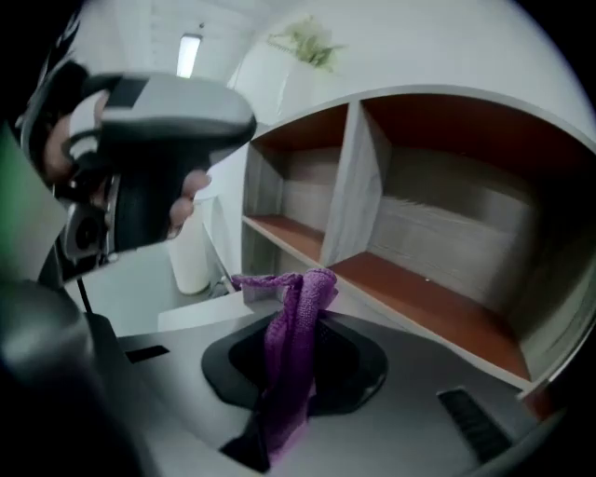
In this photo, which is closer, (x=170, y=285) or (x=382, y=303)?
(x=382, y=303)

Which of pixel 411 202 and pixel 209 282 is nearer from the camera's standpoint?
pixel 411 202

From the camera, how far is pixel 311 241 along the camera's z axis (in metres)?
0.261

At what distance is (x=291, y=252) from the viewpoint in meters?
0.223

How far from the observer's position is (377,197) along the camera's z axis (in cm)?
21.5

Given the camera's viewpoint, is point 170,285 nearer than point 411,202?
No

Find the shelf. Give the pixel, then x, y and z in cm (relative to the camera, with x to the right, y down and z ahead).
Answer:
[419, 304], at (13.9, 7.5, 12.5)

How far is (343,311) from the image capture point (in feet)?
1.062

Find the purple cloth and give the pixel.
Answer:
[288, 372]

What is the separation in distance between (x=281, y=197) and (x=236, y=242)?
22.97 inches

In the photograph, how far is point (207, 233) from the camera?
196.6 cm

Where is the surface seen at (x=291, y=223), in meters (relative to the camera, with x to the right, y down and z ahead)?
(-0.022, -0.043, 0.374)

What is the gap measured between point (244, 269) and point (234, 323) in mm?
181

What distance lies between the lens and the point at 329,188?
12.21 inches

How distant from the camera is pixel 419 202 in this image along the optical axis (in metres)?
0.185

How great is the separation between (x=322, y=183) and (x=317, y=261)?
0.214m

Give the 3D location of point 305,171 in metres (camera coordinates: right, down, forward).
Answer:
(0.018, -0.180, 0.355)

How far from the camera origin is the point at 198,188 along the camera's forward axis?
0.234 feet

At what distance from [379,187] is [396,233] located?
86 millimetres
